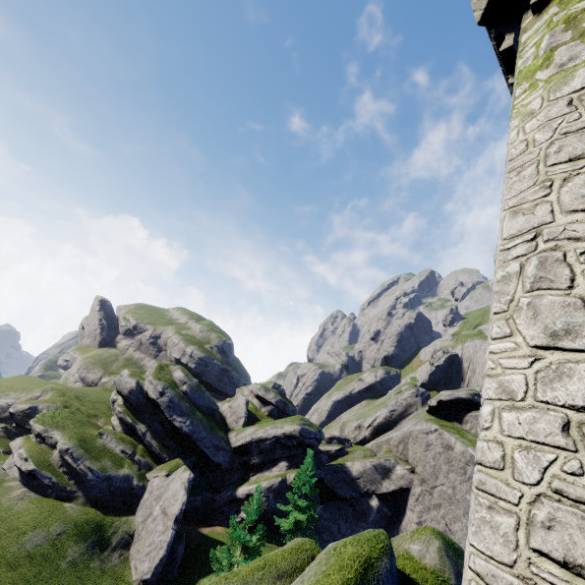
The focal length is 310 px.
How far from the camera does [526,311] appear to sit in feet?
9.83

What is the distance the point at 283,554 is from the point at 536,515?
5.60m

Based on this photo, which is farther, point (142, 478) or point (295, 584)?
point (142, 478)

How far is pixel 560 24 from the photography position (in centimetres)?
428

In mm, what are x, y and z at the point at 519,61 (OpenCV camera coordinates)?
(3402, -3460, 4726)

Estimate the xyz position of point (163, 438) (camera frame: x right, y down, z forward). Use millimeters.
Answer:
(-16383, 18515, 39895)

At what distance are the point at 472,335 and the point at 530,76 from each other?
79478 mm

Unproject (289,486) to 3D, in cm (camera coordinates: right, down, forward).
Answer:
(-37, 2247, 3631)

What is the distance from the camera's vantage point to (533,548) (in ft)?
7.31

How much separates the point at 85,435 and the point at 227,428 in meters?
16.9

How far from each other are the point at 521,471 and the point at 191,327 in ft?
255

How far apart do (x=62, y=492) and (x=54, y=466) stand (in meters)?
2.89

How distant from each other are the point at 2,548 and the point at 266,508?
22.9 m

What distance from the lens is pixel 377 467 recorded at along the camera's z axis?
4126cm

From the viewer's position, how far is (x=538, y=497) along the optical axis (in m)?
2.33

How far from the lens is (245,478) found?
128ft

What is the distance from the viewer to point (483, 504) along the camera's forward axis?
2642 millimetres

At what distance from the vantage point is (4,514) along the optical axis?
2677 centimetres

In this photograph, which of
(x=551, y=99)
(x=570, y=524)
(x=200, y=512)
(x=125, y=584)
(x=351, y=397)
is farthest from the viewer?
(x=351, y=397)

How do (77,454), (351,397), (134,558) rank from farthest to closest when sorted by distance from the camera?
(351,397) > (77,454) > (134,558)

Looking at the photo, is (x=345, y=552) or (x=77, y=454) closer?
(x=345, y=552)

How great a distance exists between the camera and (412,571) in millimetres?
5910

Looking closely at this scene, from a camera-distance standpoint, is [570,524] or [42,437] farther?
[42,437]
